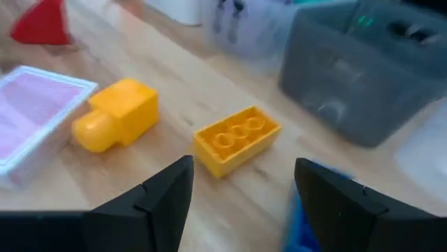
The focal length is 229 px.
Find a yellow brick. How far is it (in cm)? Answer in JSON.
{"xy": [237, 139], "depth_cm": 16.6}
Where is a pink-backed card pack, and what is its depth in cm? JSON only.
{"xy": [38, 111], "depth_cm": 15.8}
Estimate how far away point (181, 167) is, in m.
0.09
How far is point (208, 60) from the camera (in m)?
0.28
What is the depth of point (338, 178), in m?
0.08
